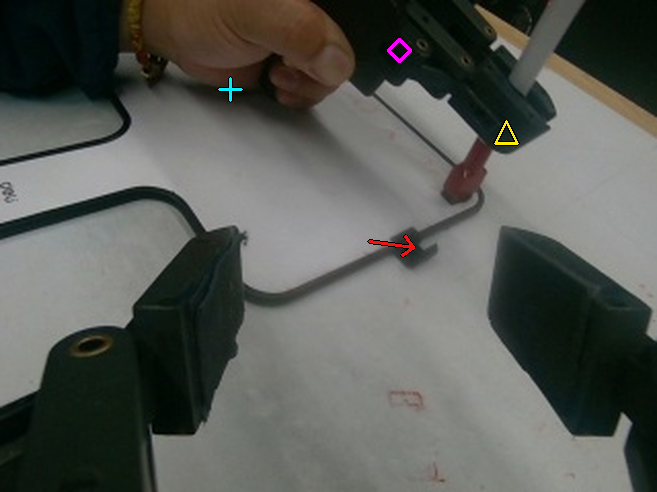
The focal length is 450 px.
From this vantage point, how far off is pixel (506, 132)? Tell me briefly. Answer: The depth is 19.4 cm.
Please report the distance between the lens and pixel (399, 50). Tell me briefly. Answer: Its depth is about 18.3 cm.
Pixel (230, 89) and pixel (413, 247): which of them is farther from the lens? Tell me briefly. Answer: Pixel (230, 89) lies farther out.
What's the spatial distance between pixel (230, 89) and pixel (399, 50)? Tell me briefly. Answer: It comes to 12.6 cm.
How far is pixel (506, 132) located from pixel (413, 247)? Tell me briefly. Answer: 6.7 cm or so.
